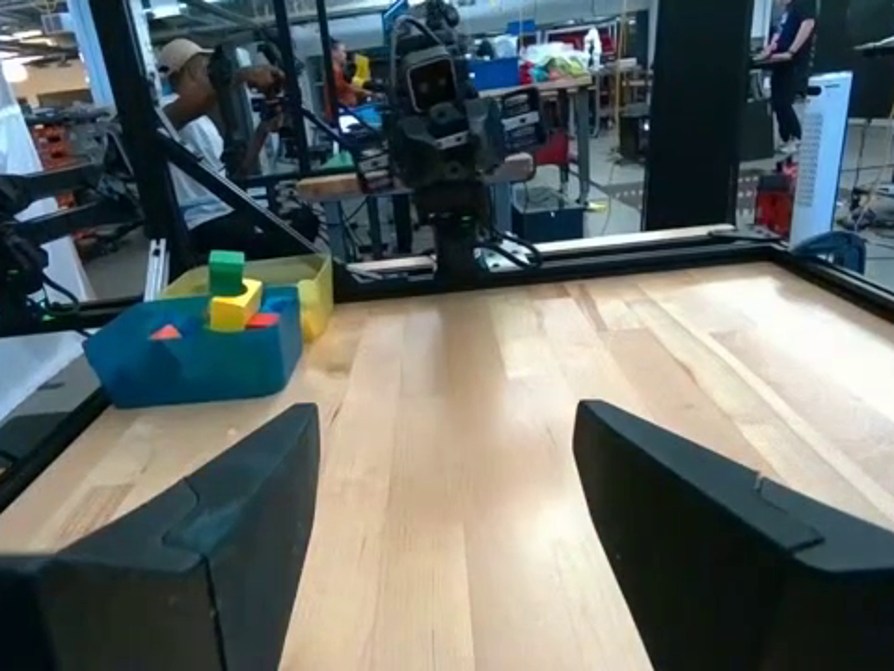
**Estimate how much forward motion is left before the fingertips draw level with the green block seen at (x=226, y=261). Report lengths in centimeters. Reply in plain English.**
Around 40.7 cm to go.

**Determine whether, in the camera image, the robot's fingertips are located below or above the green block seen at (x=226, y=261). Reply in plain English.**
In the camera image, the robot's fingertips are below the green block seen at (x=226, y=261).

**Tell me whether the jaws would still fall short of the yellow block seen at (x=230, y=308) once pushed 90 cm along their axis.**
no

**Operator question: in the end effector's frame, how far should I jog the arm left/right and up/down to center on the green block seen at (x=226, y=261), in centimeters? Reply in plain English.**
Aligning the claw with the green block seen at (x=226, y=261) in the gripper frame takes 14.3 cm left and 6.4 cm down.

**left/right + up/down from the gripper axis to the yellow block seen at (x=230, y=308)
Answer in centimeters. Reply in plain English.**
It's 13.7 cm left and 9.8 cm down in the gripper's frame.

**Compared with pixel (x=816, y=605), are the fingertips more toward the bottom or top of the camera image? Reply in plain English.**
The fingertips are nearer the top of the camera image than pixel (x=816, y=605).

